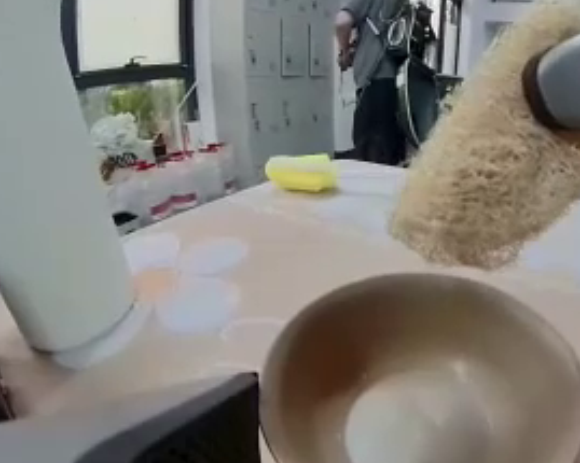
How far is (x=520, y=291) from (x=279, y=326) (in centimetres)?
16.6

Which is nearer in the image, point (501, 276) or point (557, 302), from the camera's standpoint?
point (557, 302)

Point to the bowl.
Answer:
(423, 405)

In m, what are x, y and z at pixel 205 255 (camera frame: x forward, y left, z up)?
(0.300, 0.073, -0.021)

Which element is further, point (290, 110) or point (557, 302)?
point (290, 110)

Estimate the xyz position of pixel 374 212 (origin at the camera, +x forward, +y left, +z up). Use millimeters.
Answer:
(354, -91, 22)

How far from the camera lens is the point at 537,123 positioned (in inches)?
2.58

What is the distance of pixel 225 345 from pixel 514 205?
0.17 metres

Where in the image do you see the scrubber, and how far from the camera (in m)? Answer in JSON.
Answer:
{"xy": [496, 166], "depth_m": 0.073}

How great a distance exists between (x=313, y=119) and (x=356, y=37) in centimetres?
129.1

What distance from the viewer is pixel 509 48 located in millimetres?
69

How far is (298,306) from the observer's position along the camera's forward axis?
0.721 feet

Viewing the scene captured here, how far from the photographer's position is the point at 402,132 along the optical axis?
1454mm

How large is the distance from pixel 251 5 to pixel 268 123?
0.83 meters

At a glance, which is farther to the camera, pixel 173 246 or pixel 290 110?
pixel 290 110

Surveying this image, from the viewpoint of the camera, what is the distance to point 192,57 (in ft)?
8.44

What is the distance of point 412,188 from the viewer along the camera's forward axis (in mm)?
92

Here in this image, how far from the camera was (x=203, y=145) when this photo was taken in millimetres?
2681

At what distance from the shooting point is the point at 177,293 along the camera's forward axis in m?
0.25
